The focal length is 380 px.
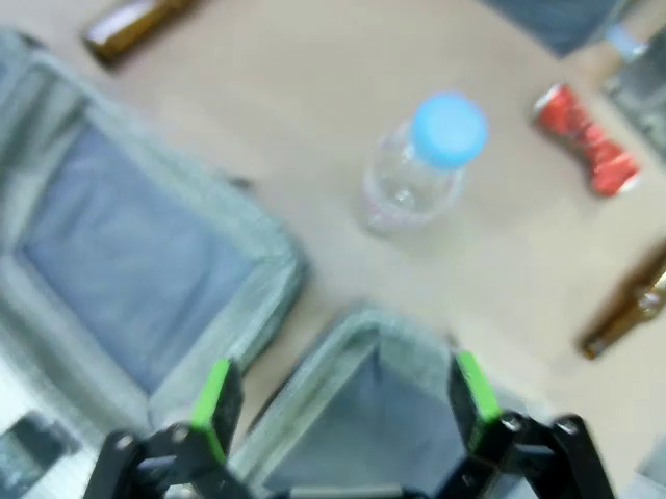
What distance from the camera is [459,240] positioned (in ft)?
1.039

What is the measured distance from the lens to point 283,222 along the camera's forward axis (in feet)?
1.039

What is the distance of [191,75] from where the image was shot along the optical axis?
0.328m

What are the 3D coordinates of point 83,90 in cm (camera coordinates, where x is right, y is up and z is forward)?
(-18.2, 12.1, 21.5)

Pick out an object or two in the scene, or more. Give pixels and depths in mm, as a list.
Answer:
- red can [585,140]: 289 mm

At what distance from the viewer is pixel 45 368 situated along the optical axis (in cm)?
24.1

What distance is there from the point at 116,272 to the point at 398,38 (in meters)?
0.355

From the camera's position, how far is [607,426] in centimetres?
29.8

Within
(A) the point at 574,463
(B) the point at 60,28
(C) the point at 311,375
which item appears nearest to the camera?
(A) the point at 574,463

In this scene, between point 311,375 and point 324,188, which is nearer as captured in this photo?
point 311,375

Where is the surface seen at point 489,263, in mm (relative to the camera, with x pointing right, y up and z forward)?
(138, -6, 315)

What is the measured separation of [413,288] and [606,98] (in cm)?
33.9

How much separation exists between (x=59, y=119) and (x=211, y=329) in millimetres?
250

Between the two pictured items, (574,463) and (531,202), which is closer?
(574,463)

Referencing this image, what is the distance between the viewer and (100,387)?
28.2 cm

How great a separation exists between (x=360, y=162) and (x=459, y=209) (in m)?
0.096

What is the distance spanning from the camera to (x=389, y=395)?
295mm

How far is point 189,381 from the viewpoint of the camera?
286 millimetres
